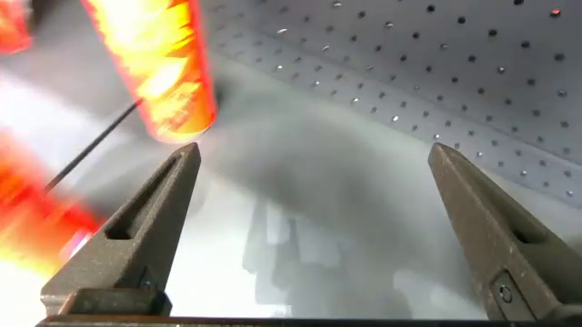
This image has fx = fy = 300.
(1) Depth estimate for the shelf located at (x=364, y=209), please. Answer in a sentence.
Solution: I'd estimate 0.288 meters.
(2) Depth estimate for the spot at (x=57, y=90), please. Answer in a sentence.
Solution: I'd estimate 0.326 meters.
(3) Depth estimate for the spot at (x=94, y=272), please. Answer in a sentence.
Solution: I'd estimate 0.066 meters.
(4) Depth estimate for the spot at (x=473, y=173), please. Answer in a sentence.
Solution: I'd estimate 0.100 meters.
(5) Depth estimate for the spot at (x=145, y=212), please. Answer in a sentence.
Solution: I'd estimate 0.088 meters.
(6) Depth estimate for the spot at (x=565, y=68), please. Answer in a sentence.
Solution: I'd estimate 0.228 meters.
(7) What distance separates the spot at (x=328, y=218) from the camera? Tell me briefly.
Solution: 0.278 meters, roughly.
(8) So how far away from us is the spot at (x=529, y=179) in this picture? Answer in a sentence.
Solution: It's 0.317 meters away.
